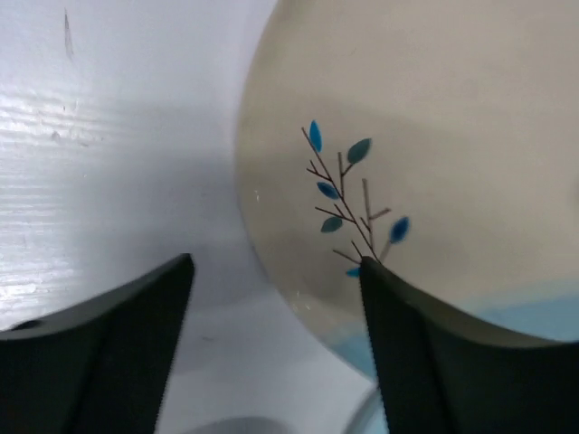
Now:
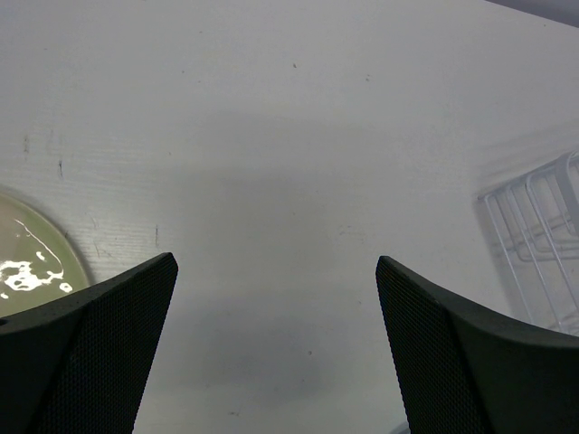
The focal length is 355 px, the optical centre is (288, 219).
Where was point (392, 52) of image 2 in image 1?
out of view
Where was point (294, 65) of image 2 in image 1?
out of view
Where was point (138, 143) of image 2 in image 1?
out of view
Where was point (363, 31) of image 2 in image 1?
out of view
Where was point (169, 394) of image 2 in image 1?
hidden
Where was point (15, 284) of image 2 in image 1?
out of view
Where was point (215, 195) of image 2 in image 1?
out of view
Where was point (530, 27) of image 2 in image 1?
out of view
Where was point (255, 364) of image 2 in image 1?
[246, 272]
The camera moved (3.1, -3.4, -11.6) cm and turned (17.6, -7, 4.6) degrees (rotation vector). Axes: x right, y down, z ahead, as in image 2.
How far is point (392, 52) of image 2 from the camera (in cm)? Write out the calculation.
Same point in image 1: out of view, so can't triangulate
Depth by eye ~ 38.7 cm
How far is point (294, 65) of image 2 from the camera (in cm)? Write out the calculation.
Same point in image 1: out of view, so can't triangulate
Depth by eye ~ 34.6 cm
